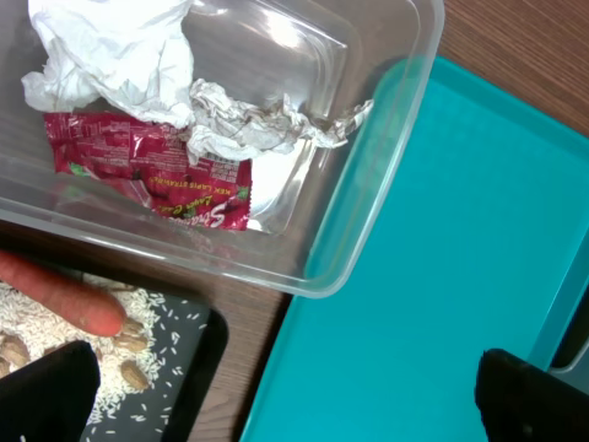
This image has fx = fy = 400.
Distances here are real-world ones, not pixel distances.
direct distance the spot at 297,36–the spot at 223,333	0.24 metres.
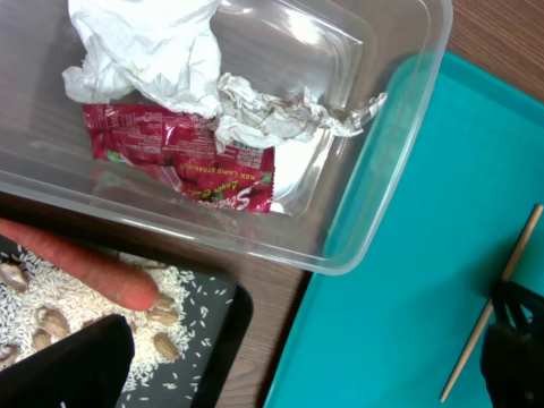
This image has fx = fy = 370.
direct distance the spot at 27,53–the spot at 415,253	0.35 metres.
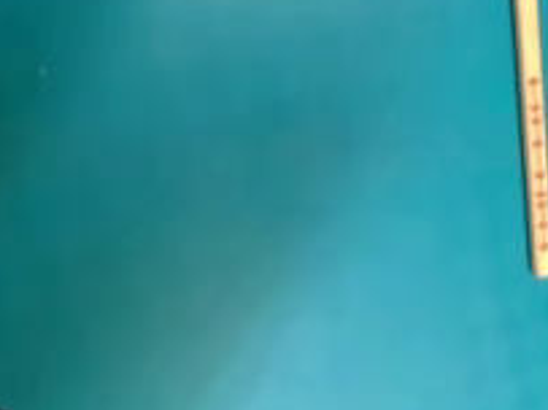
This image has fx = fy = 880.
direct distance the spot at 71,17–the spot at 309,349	0.13 metres.
